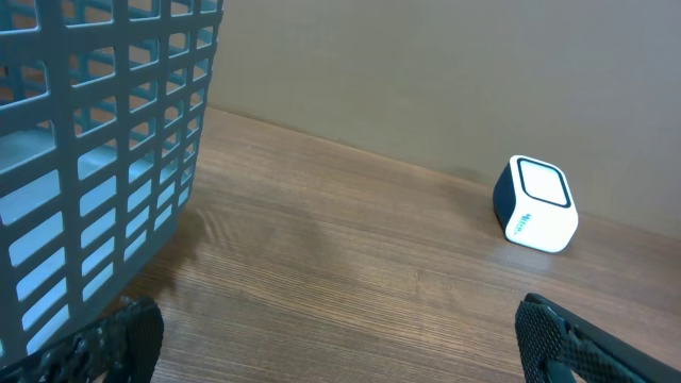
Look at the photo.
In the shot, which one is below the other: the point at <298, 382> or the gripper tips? The point at <298, 382>
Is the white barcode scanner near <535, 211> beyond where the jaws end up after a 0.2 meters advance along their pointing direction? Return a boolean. True
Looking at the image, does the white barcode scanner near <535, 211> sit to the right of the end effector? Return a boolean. True
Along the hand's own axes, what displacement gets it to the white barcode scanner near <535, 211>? Right by 0.256 meters; down by 0.151 meters; forward by 0.328 meters
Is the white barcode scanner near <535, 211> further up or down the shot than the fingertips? Up
